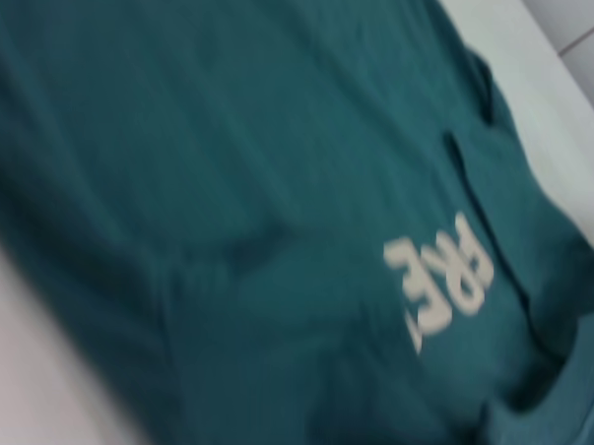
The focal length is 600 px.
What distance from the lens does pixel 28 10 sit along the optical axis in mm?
263

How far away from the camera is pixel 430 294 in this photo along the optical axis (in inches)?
14.03

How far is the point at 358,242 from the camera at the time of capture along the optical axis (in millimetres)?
333

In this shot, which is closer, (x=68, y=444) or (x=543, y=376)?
(x=68, y=444)

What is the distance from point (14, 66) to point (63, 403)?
134 millimetres

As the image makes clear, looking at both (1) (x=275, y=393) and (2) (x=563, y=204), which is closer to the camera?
(1) (x=275, y=393)

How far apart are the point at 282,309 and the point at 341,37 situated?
0.769 feet

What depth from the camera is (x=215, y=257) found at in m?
0.265

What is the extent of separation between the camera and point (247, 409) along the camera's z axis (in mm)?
241

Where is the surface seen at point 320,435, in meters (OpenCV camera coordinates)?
(0.010, 0.092, 0.259)

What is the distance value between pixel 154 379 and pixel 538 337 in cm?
28.7

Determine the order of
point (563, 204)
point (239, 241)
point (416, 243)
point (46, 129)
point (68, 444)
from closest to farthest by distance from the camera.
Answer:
point (68, 444), point (46, 129), point (239, 241), point (416, 243), point (563, 204)

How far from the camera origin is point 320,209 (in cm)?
32.8

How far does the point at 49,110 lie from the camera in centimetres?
24.5

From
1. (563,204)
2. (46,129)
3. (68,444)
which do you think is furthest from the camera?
(563,204)

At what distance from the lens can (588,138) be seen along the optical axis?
716 mm

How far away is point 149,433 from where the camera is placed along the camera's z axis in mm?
215

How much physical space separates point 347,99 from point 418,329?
15.9 cm

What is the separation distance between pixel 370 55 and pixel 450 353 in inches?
8.97

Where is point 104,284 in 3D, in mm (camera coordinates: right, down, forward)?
(-71, 23, 224)

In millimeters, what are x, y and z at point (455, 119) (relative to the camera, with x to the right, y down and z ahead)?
(126, -82, 481)

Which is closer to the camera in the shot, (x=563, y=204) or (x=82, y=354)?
(x=82, y=354)

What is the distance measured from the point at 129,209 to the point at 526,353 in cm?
27.5
